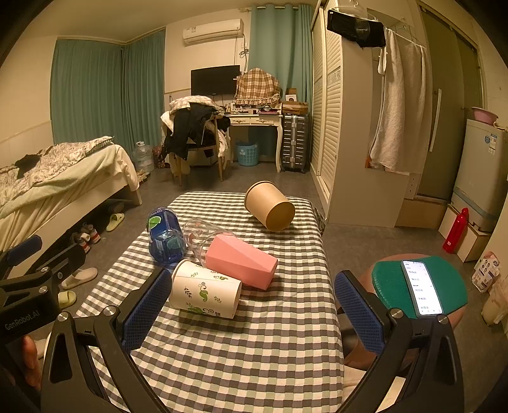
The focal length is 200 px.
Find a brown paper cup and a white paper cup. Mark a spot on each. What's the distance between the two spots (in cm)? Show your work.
Brown paper cup: pixel (265, 201), depth ≈ 39.9 cm
White paper cup: pixel (200, 290), depth ≈ 21.5 cm
Offset in the image plane ≈ 14.5 cm
Depth offset = 39.9 - 21.5 = 18.4 cm
Distance = √(offset in the image plane² + depth offset²) = √(14.5² + 18.4²) = 23.4 cm
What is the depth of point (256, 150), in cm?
253.4
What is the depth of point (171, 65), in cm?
226.7
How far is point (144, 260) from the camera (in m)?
0.33
